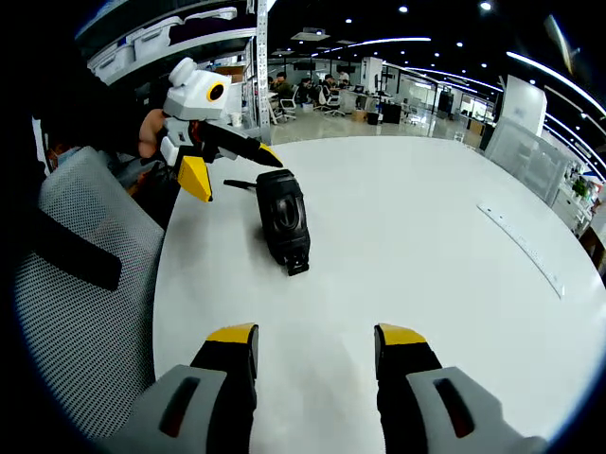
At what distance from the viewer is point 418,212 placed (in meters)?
0.301

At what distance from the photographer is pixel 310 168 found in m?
0.415

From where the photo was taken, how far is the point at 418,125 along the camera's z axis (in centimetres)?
396.3

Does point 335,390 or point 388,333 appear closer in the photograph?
point 388,333

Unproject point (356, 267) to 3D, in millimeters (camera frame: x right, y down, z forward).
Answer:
(53, 40, 223)

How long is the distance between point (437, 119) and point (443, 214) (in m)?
6.013

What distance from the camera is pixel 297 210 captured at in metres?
0.203

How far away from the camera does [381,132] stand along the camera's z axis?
323.4 cm

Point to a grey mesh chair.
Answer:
(85,312)

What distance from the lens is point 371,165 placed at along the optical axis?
0.434m

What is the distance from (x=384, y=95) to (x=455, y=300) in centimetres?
511.3

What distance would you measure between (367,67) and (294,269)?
5975 millimetres

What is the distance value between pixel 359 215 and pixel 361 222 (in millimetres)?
18

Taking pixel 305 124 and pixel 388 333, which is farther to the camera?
pixel 305 124

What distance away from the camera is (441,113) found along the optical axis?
4344mm

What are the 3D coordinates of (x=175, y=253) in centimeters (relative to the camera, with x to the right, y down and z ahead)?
(-19.2, 3.0, 23.9)

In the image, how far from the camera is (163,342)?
144mm

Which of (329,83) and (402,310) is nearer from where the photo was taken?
(402,310)
